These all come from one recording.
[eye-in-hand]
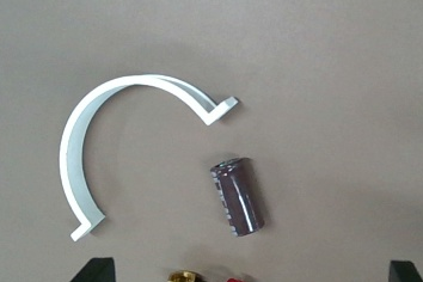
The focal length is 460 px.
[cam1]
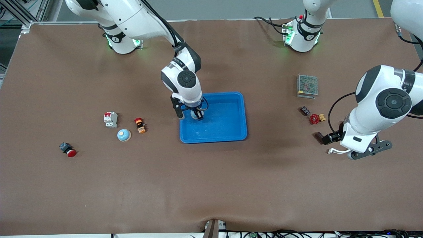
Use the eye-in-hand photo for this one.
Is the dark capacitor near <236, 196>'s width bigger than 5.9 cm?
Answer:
Nope.
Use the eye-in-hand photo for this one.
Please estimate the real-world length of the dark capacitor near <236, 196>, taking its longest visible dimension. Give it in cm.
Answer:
6.4
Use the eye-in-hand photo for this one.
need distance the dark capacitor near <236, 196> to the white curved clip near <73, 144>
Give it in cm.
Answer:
16.1
